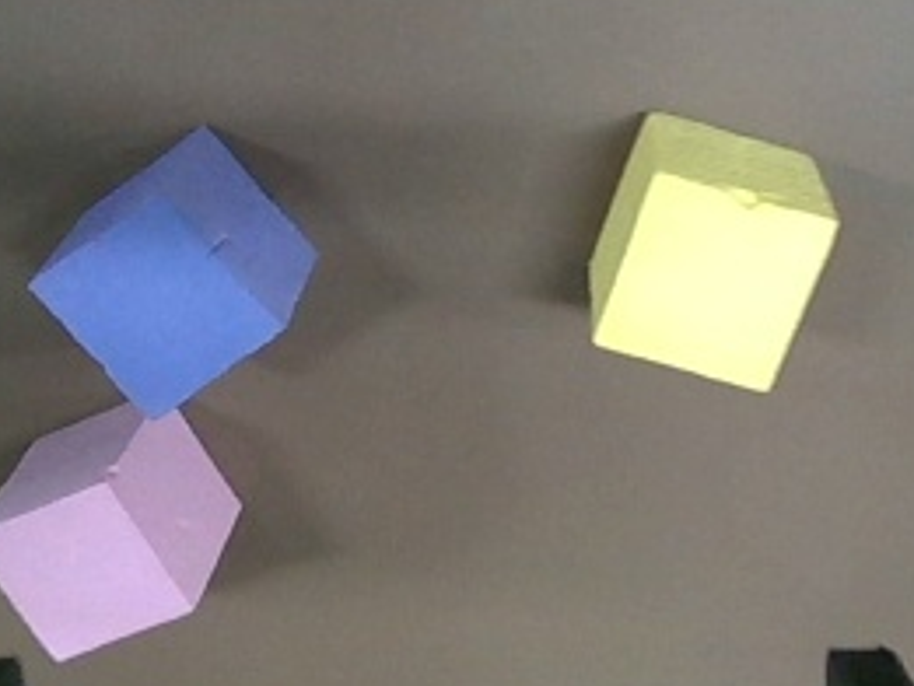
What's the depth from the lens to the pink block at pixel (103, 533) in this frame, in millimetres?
460 mm
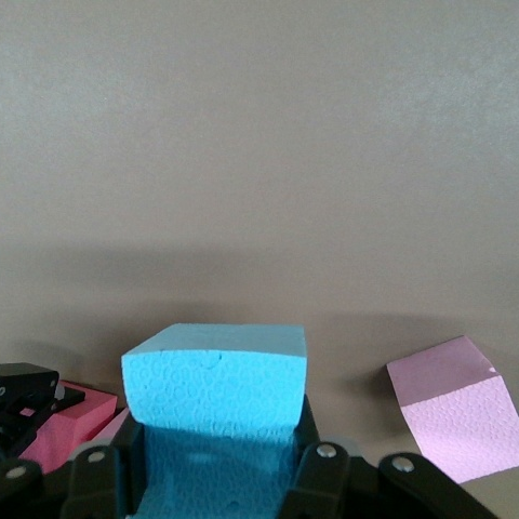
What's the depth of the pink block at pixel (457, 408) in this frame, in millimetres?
243 mm
